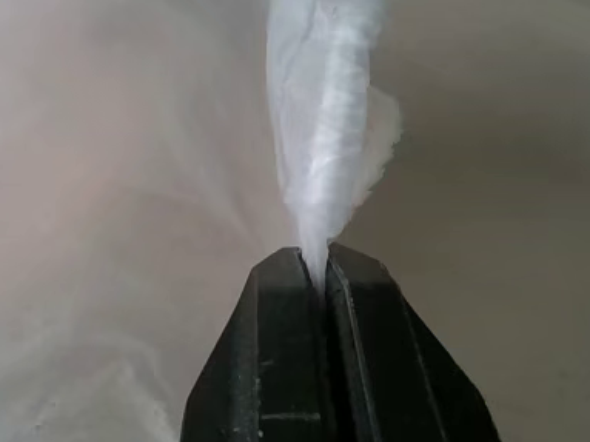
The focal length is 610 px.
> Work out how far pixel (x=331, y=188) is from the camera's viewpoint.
87 mm
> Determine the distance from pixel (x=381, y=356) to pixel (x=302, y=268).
20 mm
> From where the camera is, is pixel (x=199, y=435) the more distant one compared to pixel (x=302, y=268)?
no
